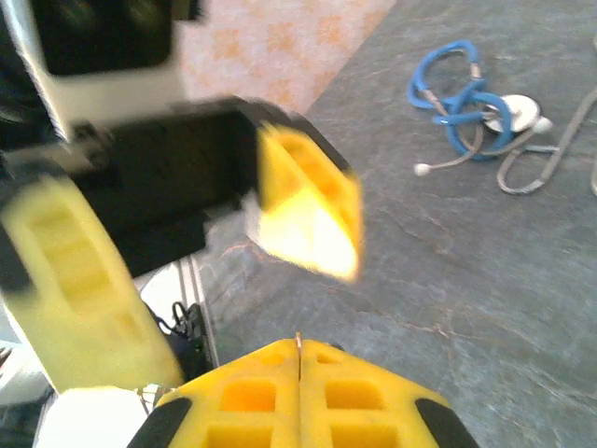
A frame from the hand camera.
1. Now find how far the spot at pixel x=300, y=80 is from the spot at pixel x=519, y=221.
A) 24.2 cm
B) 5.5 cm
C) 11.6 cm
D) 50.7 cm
D
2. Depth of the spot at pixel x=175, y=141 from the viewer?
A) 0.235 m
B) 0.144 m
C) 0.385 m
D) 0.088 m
B
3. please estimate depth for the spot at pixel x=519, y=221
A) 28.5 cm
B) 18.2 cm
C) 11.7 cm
A
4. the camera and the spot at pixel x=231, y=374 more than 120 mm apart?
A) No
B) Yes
A
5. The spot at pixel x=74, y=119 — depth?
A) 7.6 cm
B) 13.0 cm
B
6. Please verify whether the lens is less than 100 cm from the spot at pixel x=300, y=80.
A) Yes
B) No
A
